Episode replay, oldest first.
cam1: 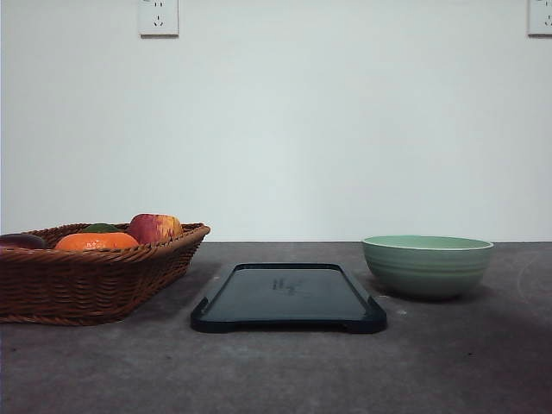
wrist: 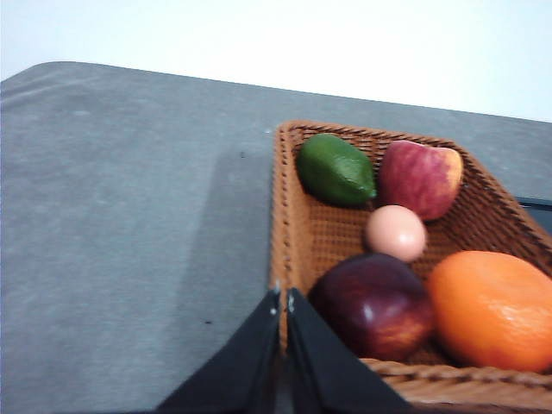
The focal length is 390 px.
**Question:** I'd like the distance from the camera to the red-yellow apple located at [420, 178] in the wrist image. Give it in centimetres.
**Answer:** ~33.1 centimeters

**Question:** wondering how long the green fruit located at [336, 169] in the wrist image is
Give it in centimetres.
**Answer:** ~8.3 centimeters

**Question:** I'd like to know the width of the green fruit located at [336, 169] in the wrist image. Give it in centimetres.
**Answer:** ~5.9 centimeters

